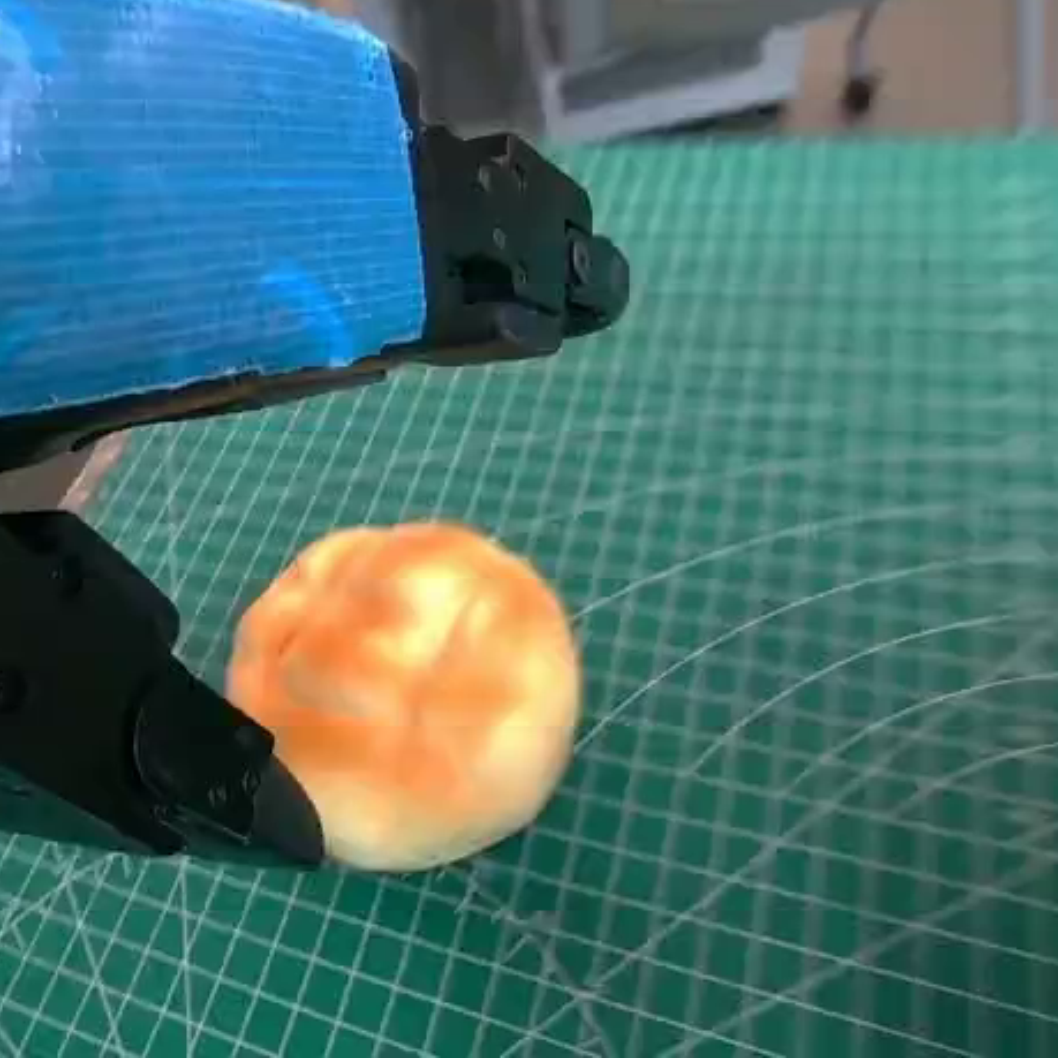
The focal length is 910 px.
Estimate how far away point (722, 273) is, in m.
0.286
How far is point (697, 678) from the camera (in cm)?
20.9
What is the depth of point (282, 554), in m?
0.259
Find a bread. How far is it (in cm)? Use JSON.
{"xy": [409, 667], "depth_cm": 17.4}
